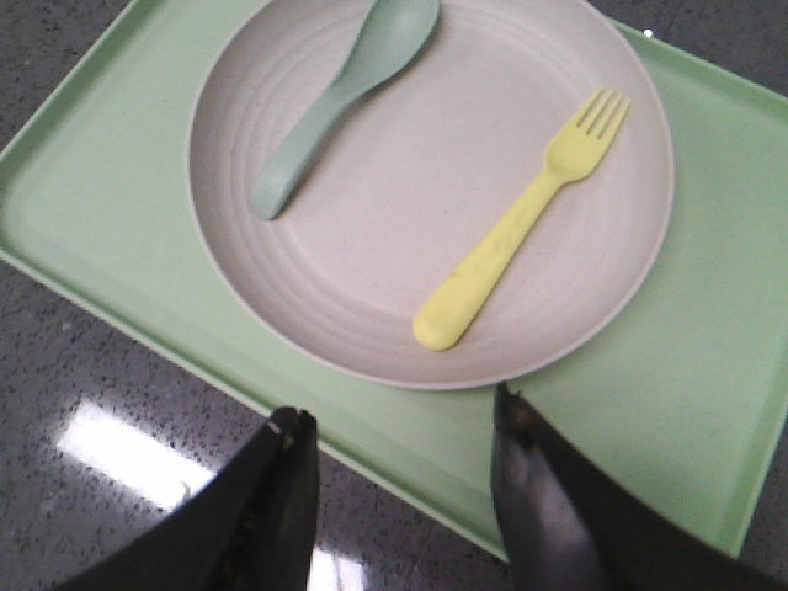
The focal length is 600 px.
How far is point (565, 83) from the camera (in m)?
0.324
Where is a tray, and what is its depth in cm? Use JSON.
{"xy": [671, 399], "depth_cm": 27.7}
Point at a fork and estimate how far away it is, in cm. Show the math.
Location: (579, 147)
Opposite edges: (421, 344), (621, 94)
Size in pixels = √((621 − 421)² + (344 − 94)²) = 320 px
Actual size ≈ 16.1 cm
Depth = focal length × actual size / size in pixels = 600 × 16.1 / 320 = 30.2 cm
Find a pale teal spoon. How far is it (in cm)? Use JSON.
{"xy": [398, 25], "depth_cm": 31.7}
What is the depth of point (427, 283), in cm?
29.0
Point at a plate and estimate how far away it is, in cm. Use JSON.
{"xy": [416, 172], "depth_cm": 30.6}
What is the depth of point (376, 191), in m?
0.303
